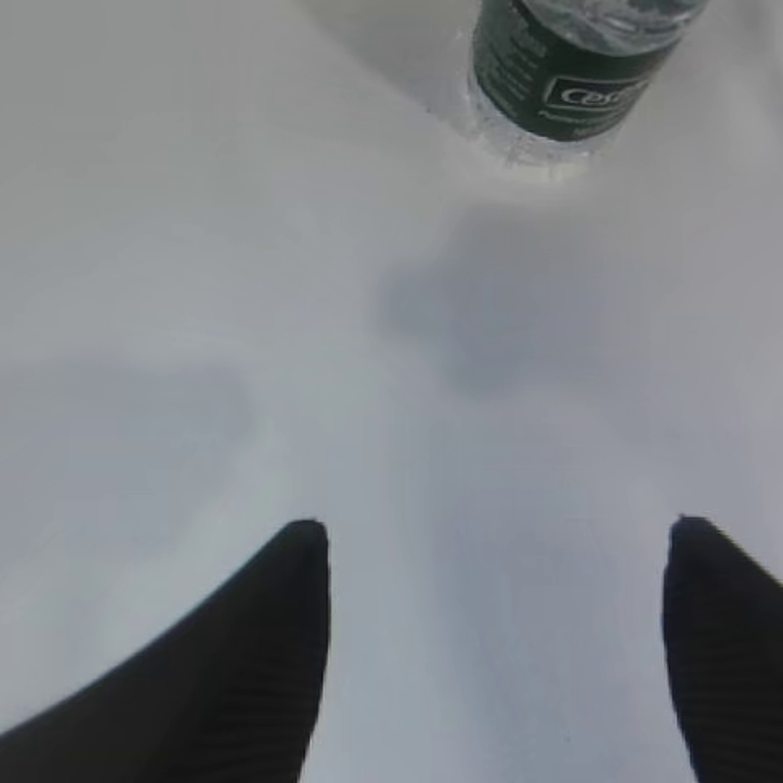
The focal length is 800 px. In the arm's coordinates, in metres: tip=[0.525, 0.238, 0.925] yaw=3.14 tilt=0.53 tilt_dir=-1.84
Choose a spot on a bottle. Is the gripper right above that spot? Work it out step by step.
Bottle: at (560, 69)
Going straight down, the gripper lands at: (428, 528)
Offset right in the picture ~ 0.024 m
Offset up in the picture ~ 0.114 m
Picture right, in the arm's axes = (cos(yaw), sin(yaw)) = (cos(3.14), sin(3.14)) = (-1.000, 0.002)
Picture up, in the arm's axes = (-sin(yaw), cos(yaw)) = (-0.002, -1.000)
Move = offset right * picture right + offset up * picture up = 0.024 * (-1.000, 0.002) + 0.114 * (-0.002, -1.000) = (-0.024, -0.114) m
Goal = tip + move = (0.525, 0.238) + (-0.024, -0.114) = (0.501, 0.124) m
Length of the move = sqrt((-0.024)**2 + (-0.114)**2) = 0.116 m
Lined up (within 0.02 m)? 0.116 >= 0.02, so no
